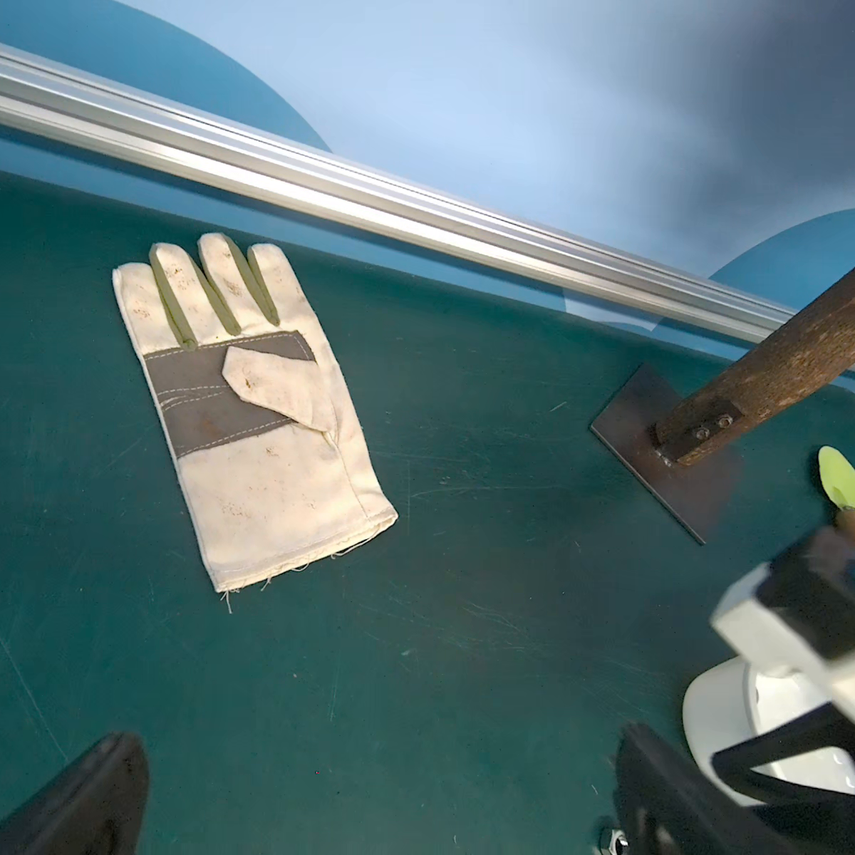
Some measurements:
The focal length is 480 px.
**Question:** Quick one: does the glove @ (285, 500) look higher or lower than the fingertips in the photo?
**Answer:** The glove @ (285, 500) is higher in the photo.

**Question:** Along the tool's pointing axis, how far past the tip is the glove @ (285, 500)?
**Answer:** 0.199 meters from the fingertips.

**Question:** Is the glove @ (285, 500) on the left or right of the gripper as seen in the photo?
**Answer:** Left, that's it.

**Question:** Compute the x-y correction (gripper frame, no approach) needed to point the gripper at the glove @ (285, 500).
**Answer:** The gripper should go 0.060 meters to the left and 0.073 meters down.

